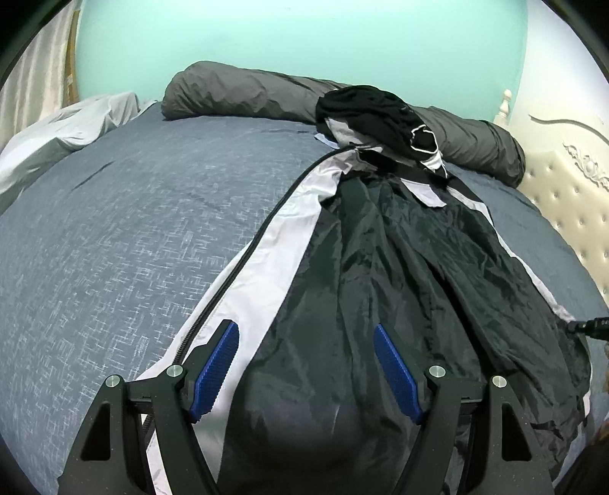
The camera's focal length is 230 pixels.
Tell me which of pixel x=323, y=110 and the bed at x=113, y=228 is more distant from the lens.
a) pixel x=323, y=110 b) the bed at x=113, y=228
a
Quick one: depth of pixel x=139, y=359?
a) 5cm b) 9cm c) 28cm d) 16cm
d
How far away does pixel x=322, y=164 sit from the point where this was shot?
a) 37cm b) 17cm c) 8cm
a
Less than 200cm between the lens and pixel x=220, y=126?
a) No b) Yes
b
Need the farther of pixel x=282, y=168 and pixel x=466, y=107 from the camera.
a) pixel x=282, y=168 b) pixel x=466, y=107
b
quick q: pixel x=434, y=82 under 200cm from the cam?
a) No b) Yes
b
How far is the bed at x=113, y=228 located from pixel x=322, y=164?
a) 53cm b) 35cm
b
